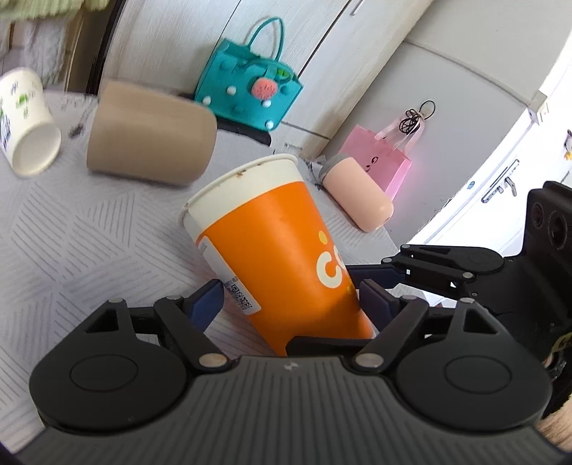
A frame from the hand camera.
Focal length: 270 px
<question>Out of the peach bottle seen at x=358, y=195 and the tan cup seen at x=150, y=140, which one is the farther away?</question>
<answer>peach bottle</answer>
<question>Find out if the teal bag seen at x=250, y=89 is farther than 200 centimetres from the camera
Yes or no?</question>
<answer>no</answer>
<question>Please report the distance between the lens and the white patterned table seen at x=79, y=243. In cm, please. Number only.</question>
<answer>13.8</answer>
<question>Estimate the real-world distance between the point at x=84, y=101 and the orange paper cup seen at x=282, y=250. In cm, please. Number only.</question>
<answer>30.7</answer>
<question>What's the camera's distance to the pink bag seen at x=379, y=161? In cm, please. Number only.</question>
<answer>93.2</answer>
